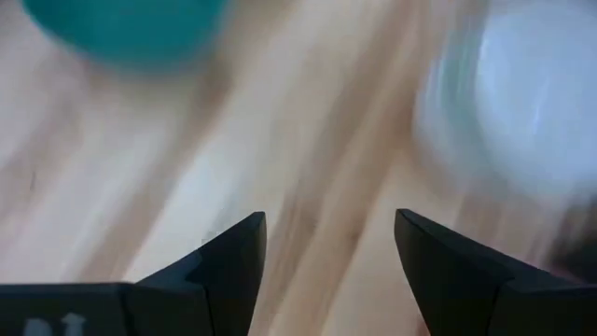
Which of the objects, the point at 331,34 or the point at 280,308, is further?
the point at 331,34

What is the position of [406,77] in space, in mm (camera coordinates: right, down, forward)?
(116, -104, 332)

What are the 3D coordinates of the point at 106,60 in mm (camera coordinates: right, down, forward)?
(-139, -79, 213)

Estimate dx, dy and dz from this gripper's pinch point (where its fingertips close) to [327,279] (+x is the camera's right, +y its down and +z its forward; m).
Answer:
(0.015, 0.082, 0.171)

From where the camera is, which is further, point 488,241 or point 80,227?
point 488,241

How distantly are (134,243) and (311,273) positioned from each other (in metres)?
0.16

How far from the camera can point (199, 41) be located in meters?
0.23

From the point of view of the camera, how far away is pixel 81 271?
0.808 feet

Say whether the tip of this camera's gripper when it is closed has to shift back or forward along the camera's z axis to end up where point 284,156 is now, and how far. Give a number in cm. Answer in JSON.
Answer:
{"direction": "forward", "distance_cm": 18.4}

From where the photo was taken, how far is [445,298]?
75 mm

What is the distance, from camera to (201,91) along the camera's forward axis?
289 mm

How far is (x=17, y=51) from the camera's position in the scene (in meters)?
0.26

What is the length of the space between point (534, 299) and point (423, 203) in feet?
0.91

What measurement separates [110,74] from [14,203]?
0.440ft

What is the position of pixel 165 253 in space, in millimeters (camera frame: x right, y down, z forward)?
(-117, 71, 260)

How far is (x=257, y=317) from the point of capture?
0.869 ft

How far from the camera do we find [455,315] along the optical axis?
7.2cm

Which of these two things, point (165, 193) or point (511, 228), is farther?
point (511, 228)

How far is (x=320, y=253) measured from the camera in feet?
0.93

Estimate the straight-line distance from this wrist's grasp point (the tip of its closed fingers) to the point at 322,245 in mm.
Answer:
184

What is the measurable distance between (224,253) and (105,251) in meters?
0.24

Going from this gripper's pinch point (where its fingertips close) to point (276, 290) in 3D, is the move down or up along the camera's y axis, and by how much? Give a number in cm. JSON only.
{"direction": "down", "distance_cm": 8.9}

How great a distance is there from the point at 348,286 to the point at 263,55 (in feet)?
0.79

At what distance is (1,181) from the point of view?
0.25 meters

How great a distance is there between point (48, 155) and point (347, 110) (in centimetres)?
27.4
